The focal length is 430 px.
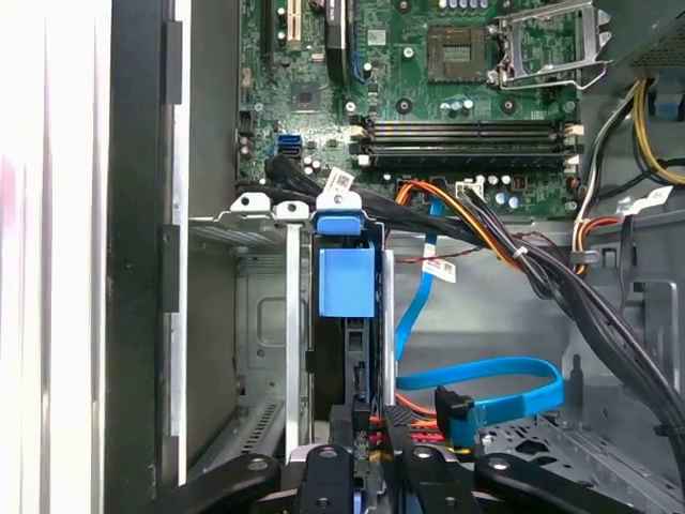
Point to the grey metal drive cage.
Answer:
(288, 320)

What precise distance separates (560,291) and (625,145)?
15.1cm

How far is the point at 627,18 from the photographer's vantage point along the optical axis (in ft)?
0.85

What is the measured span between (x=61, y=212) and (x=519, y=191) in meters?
0.35

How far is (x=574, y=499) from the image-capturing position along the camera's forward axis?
9.9 centimetres

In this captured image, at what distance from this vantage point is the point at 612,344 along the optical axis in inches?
7.68

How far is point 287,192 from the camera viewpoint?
0.25 meters

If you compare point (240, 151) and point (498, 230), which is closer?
point (498, 230)

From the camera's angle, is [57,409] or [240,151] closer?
[240,151]

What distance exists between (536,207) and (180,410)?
0.27 m

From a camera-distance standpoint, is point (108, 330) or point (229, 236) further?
point (229, 236)

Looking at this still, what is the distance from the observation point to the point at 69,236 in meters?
0.33

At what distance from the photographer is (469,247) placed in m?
0.27

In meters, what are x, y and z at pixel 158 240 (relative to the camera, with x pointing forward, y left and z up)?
(0.149, 0.064, 0.008)

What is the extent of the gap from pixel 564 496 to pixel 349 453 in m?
0.05

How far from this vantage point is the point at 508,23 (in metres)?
0.30

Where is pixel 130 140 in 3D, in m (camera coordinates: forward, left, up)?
(0.149, 0.075, 0.043)

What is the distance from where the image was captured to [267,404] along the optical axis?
0.30 m

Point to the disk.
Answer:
[349, 282]
